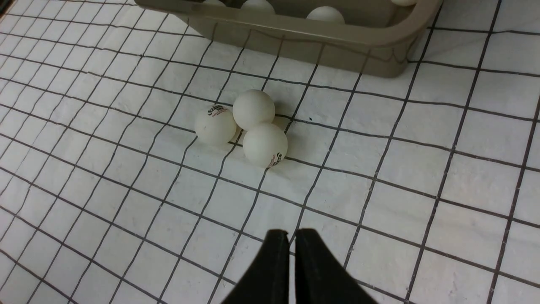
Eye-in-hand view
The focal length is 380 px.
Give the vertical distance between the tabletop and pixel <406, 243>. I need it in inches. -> around 0.0in
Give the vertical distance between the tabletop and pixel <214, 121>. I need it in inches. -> around 1.4in
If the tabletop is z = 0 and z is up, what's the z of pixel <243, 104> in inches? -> around 1.3in
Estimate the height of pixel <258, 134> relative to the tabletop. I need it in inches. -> around 1.4in
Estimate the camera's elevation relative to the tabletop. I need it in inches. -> around 11.7in
